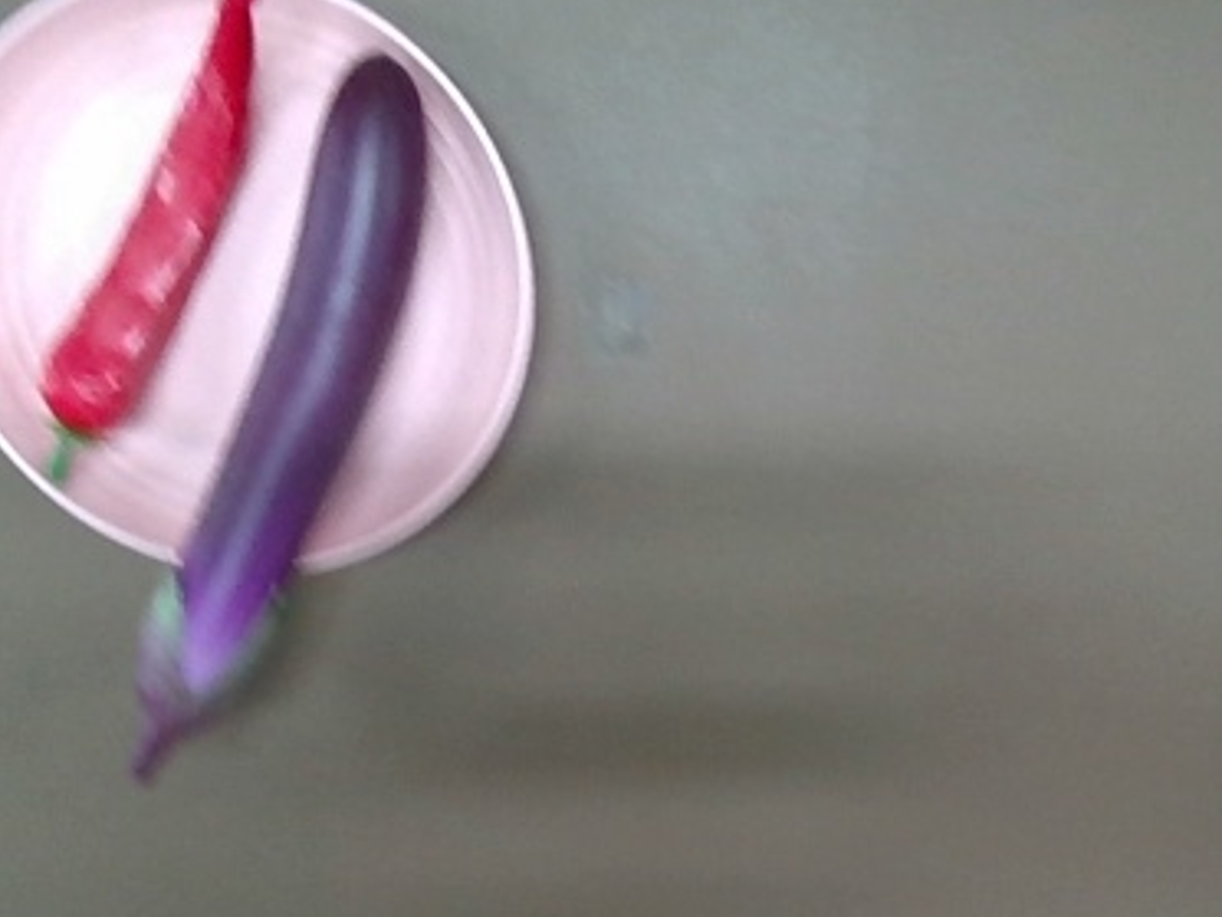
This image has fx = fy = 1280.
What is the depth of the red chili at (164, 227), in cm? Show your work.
Real size ≈ 16.3 cm
Opposite edges: (50, 473), (252, 41)
Apparent size = √((252 - 50)² + (473 - 41)²) = 477 px
Depth = focal length × real size / apparent size = 1280 × 16.3 / 477 = 43.7 cm
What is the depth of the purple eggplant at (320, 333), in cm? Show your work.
Real size ≈ 25.4 cm
Opposite edges: (173, 744), (412, 79)
Apparent size = √((412 - 173)² + (744 - 79)²) = 707 px
Depth = focal length × real size / apparent size = 1280 × 25.4 / 707 = 46.0 cm
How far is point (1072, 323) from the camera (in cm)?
47.9
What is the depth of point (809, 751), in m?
0.52
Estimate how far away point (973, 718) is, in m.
0.52
